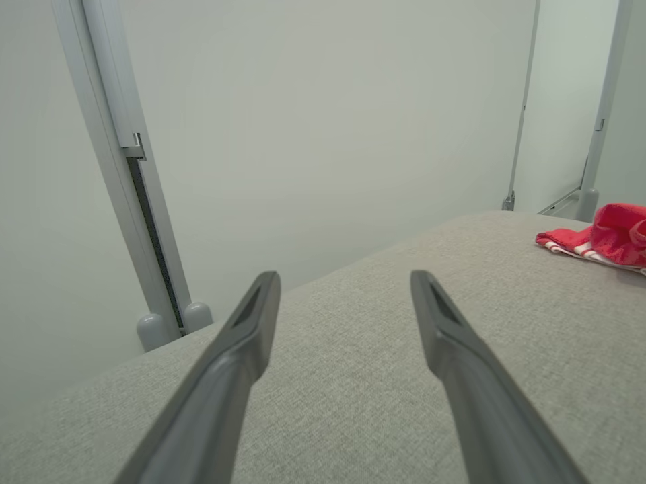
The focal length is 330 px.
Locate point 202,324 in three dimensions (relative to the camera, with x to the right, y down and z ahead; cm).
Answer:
(-20.2, 13.8, 56.4)

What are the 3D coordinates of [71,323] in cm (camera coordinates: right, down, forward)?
(-34.9, 11.4, 47.3)

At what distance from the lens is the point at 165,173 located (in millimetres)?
481

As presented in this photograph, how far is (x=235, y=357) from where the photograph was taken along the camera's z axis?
0.071 meters

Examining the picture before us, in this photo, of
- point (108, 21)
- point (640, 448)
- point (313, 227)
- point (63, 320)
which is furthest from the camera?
point (313, 227)

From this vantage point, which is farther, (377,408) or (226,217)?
(226,217)

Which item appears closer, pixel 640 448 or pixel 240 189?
pixel 640 448

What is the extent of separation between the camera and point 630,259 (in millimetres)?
265

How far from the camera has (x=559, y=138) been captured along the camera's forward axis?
1.086m

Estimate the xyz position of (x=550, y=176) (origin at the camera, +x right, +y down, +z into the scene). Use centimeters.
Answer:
(82.4, -24.1, 112.9)

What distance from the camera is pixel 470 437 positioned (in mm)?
61

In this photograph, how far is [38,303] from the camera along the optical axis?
0.444 meters

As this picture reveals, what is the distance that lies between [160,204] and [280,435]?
1.361ft

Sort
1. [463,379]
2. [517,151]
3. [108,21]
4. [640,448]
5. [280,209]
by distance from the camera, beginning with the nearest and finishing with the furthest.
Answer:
[463,379] < [640,448] < [108,21] < [280,209] < [517,151]

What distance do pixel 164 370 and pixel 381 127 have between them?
601mm

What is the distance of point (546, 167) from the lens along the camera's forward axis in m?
1.108

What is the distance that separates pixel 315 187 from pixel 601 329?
49.7cm

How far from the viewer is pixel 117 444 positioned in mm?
173

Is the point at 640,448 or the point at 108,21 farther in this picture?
the point at 108,21

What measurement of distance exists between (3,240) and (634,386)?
2.010ft

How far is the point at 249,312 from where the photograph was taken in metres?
0.086

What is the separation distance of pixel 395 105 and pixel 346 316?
56.1 centimetres

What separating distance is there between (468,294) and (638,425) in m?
0.143
